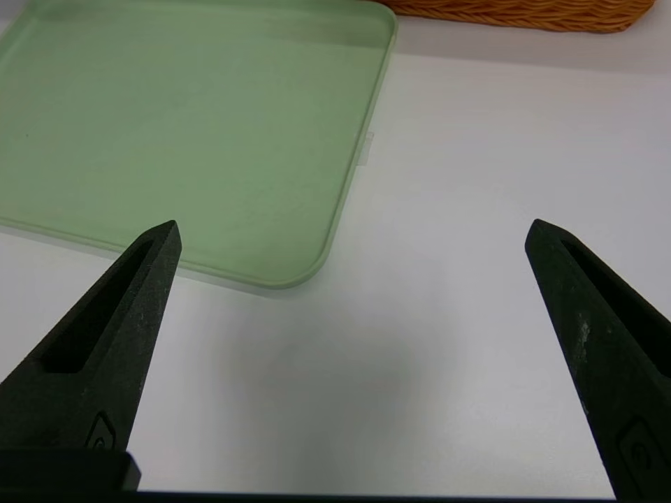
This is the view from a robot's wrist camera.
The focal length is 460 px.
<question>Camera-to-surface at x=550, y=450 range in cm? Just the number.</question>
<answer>23.4</answer>
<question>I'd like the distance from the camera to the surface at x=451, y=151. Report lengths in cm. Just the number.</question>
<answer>32.3</answer>
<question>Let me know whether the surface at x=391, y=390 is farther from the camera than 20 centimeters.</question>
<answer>Yes.</answer>
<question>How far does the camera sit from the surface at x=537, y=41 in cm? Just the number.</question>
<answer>36.1</answer>
